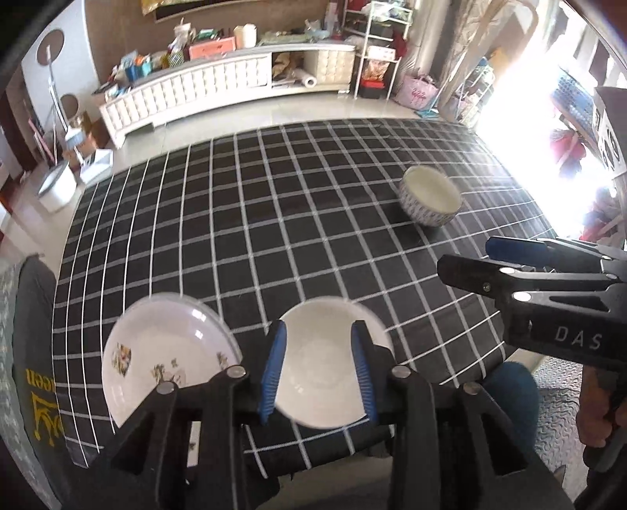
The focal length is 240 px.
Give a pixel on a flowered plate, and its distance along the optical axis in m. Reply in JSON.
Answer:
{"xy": [169, 348], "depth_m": 0.216}

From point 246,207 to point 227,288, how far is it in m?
0.131

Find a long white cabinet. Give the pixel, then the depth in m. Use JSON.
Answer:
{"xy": [220, 86], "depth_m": 1.109}

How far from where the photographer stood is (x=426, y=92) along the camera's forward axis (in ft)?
4.387

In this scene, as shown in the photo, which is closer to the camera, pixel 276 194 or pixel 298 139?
pixel 276 194

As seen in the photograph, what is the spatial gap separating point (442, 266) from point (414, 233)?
0.805 feet

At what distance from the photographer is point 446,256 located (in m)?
0.120

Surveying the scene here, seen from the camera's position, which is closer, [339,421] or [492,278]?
[492,278]

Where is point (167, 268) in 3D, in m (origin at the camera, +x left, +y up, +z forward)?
(0.208, -0.008, 0.286)

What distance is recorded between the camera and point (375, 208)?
1.194 ft

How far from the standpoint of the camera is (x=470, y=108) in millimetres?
1618

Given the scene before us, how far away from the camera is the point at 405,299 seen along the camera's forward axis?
0.295m

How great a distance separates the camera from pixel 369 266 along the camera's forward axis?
1.032 feet

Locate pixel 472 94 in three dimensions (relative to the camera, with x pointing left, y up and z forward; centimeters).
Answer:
(-157.4, 171.2, 158.9)

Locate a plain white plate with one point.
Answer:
[319, 362]

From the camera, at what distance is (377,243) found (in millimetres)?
333

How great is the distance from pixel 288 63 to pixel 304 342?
186.3 cm

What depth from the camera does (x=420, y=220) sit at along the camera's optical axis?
328 millimetres

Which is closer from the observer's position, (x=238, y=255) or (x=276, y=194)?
(x=238, y=255)

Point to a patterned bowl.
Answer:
[429, 200]

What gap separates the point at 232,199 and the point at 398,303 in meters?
0.288
